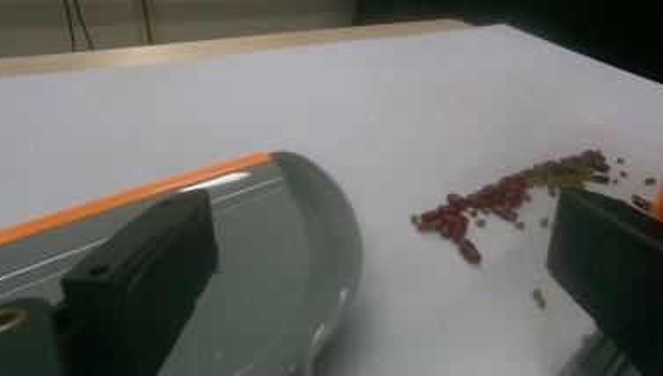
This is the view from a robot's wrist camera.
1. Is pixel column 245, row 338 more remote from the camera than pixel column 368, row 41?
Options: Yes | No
No
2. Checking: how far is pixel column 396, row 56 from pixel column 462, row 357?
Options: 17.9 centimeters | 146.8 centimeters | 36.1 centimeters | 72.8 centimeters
36.1 centimeters
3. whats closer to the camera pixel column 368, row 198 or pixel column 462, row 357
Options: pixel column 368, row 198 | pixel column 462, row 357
pixel column 462, row 357
